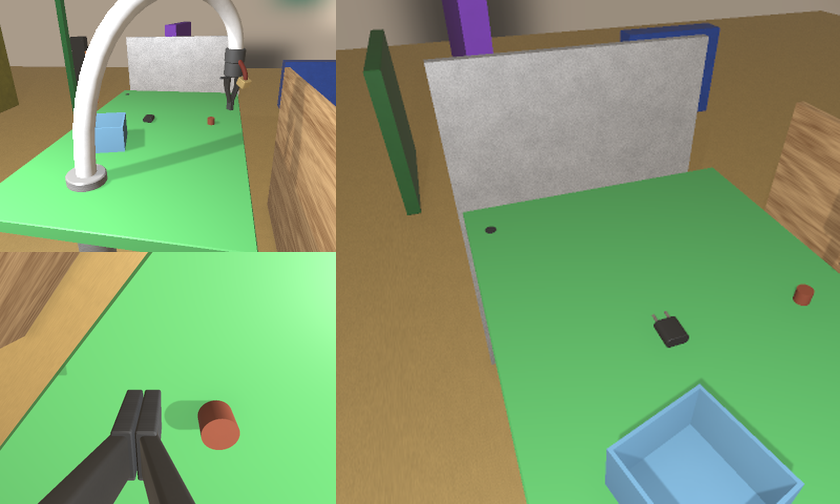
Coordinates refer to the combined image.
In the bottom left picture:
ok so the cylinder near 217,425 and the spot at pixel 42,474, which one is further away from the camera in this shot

The spot at pixel 42,474.

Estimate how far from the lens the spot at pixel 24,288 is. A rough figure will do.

54 cm.

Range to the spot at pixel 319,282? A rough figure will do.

13 cm.

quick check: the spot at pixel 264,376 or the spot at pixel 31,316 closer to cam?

The spot at pixel 264,376.

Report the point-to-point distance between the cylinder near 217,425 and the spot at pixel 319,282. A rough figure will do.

10 cm.

